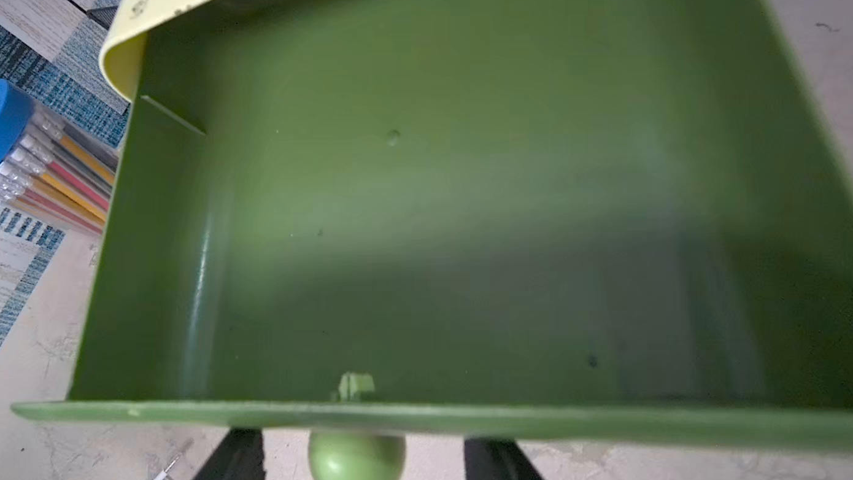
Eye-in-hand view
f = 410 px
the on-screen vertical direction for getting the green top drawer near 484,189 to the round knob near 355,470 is down
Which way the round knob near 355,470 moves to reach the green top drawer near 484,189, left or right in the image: right.
